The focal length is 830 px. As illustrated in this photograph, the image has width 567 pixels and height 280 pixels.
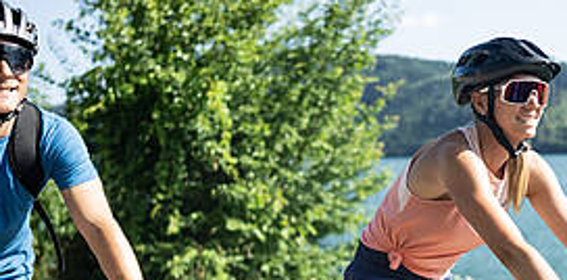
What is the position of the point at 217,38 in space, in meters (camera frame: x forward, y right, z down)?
(10.14, -0.75, -1.19)

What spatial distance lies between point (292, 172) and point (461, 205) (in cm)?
836

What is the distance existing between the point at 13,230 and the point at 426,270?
4.55ft

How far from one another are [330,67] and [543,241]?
87.6 feet

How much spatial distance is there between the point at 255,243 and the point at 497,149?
8265 millimetres

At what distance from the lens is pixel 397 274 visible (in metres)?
2.75

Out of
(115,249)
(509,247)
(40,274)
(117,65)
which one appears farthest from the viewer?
(40,274)

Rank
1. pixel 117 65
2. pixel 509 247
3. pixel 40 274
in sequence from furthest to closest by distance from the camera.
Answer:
pixel 40 274
pixel 117 65
pixel 509 247

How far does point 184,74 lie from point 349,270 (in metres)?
7.24

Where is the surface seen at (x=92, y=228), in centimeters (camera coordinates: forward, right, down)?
(270, -59, 28)

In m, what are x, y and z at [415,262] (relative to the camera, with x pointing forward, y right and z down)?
(2.75, 0.44, 0.41)

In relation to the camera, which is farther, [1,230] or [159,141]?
[159,141]

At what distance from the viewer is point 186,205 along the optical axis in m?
10.7

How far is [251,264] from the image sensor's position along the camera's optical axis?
35.2ft

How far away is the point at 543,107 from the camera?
256cm

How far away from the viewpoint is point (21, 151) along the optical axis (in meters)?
2.78

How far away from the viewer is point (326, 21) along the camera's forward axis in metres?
11.0

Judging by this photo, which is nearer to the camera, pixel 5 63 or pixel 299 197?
pixel 5 63

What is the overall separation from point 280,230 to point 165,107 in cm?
205

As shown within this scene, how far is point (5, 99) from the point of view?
268cm

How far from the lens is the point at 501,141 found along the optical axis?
251 centimetres

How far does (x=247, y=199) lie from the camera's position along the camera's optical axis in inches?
402

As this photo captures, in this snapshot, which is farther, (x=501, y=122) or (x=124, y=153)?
(x=124, y=153)
